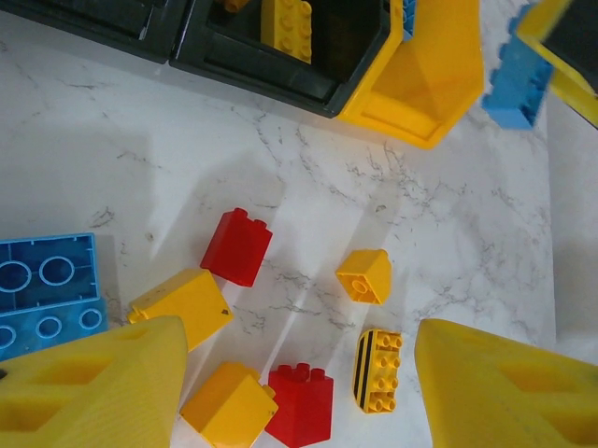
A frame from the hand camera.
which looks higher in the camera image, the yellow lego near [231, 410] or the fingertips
The fingertips are higher in the camera image.
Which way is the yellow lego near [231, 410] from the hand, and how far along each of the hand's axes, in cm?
Estimate: 3.8 cm left, 11.2 cm down and 5.2 cm forward.
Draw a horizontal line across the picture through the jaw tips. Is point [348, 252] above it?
Yep.
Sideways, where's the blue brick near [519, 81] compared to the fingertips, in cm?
Best guess: 12.1 cm right.
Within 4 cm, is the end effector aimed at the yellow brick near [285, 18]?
Nope
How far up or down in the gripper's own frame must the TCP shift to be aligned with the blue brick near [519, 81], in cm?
In the end effector's frame, the vertical correction needed to align with the blue brick near [519, 81] is 4.1 cm up.
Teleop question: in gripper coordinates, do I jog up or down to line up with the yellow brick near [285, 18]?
In the end effector's frame, the vertical direction toward the yellow brick near [285, 18] is up.
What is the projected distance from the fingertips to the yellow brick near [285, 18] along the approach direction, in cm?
21.7 cm along the approach axis.
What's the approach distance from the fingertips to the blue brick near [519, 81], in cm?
The blue brick near [519, 81] is 14.9 cm ahead.
